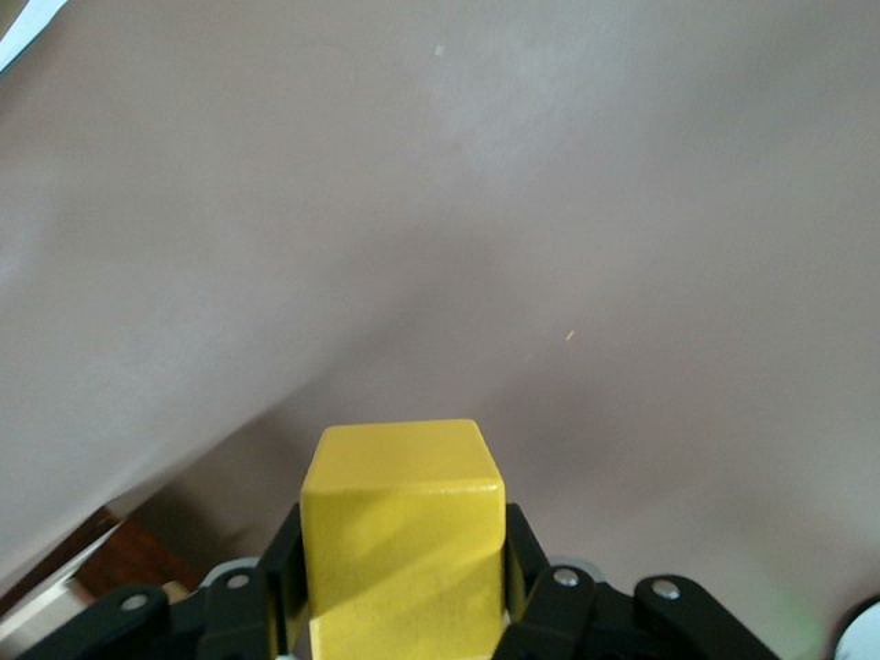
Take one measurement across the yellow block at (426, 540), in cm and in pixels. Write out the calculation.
Physical span ≈ 4.8 cm
Opposite edges: (304, 540), (503, 540)
Span in pixels = 503 - 304 = 199 px
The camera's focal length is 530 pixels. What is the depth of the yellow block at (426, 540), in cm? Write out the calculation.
Distance from the camera = focal length * physical span / span in pixels = 530 * 4.8 / 199 = 12.8 cm
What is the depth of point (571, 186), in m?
0.467
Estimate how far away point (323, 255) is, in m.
0.492
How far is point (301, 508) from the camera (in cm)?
12.7
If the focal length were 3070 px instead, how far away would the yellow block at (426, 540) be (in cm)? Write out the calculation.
Distance from the camera = focal length * physical span / span in pixels = 3070 * 4.8 / 199 = 74.1 cm
